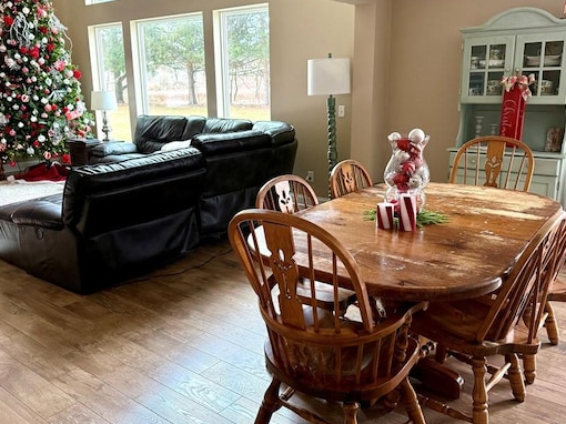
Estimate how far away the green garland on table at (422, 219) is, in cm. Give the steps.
Opposite edges: (364, 218), (448, 217)
Actual size ≈ 38.5 cm
Apparent size = sqrt((448 - 364)^2 + (218 - 217)^2) = 84 px
Focal length ≈ 480 px
Depth = focal length * actual size / apparent size = 480 * 38.5 / 84 = 220.0 cm
